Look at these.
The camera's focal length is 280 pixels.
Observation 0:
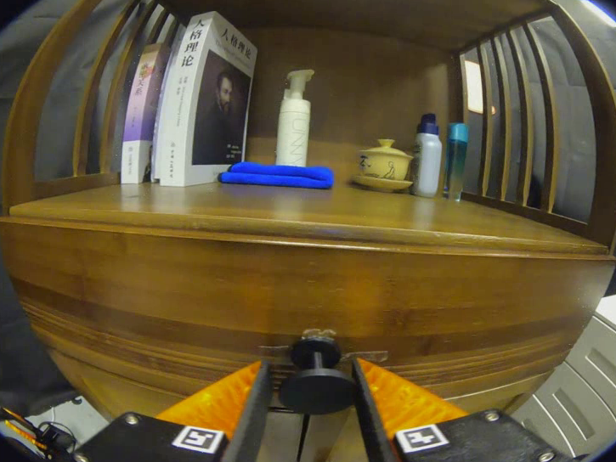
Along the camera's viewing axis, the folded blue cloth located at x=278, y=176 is 13.0 inches out.
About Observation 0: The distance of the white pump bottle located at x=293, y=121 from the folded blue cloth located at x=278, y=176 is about 4.0 inches.
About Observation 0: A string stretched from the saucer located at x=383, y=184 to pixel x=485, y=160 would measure 7.6 inches.
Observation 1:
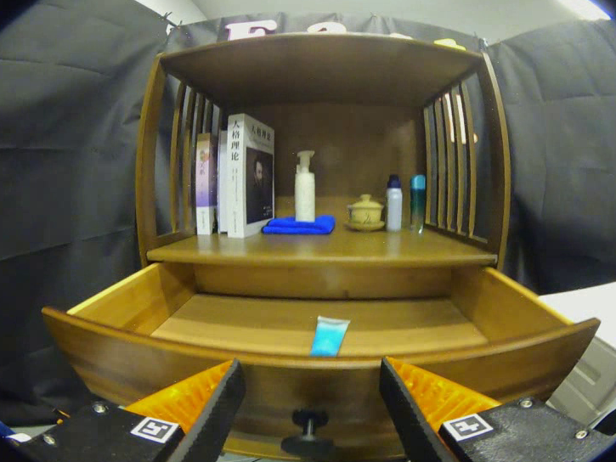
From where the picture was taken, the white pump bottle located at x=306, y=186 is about 23.5 inches away.
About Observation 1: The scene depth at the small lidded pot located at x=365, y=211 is 22.7 inches.
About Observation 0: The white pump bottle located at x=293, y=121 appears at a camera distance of 14.1 inches.
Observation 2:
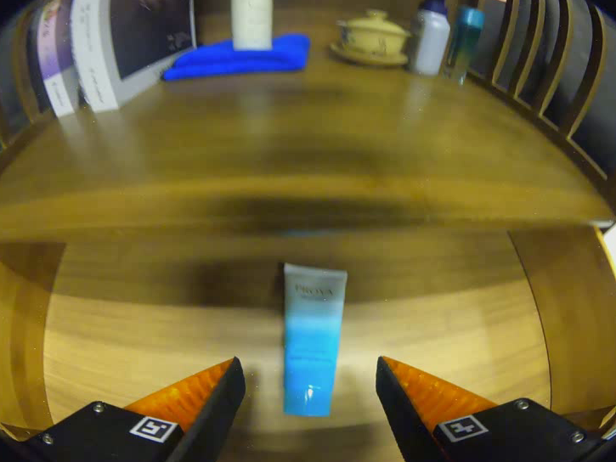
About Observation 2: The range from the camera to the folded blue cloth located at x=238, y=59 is 8.2 inches.
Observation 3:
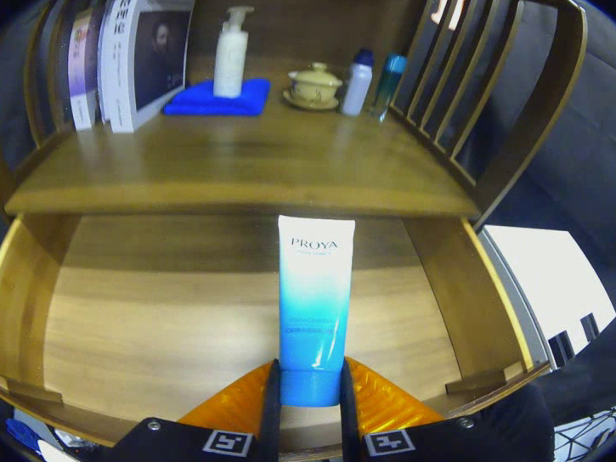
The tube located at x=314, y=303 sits 4.8 inches from the camera.
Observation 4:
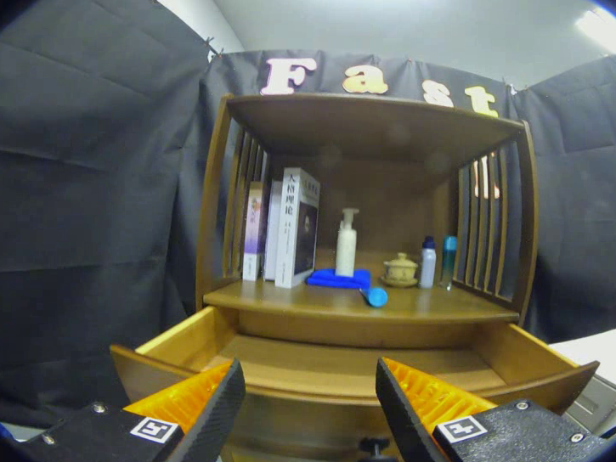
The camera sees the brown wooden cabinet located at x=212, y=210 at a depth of 16.8 inches.
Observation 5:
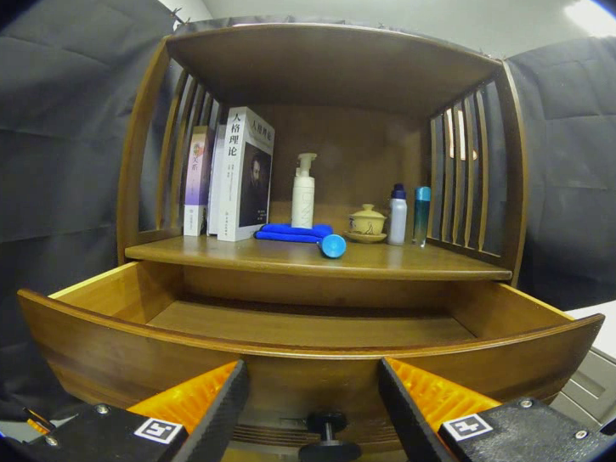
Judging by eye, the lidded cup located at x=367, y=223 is 21.2 inches from the camera.
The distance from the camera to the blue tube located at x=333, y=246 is 14.6 inches.
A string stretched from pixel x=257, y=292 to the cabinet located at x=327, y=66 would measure 18.8 inches.
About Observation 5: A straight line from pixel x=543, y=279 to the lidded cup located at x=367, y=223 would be 40.4 inches long.
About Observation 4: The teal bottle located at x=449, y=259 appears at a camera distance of 24.4 inches.
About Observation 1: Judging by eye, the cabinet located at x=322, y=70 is 17.7 inches from the camera.
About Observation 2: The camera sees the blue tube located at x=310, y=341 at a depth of 6.7 inches.
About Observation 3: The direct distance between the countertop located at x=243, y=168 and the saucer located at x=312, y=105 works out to 7.9 inches.
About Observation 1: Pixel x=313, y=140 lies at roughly 27.0 inches from the camera.
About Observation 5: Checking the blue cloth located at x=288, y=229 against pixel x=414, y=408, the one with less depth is pixel x=414, y=408.
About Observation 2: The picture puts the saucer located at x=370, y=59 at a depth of 9.3 inches.
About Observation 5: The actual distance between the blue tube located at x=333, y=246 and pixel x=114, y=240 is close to 32.2 inches.
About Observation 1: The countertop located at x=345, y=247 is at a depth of 16.8 inches.
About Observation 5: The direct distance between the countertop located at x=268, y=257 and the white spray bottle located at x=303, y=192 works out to 9.7 inches.
